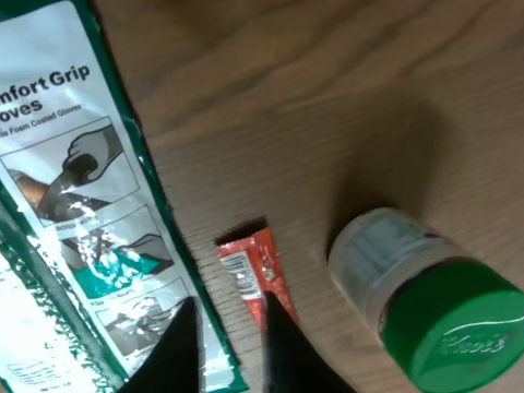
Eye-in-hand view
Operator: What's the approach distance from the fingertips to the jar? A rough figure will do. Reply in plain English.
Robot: 0.05 meters forward.
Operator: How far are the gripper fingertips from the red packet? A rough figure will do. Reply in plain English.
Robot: My estimate: 0.12 meters.
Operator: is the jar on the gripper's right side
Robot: Yes
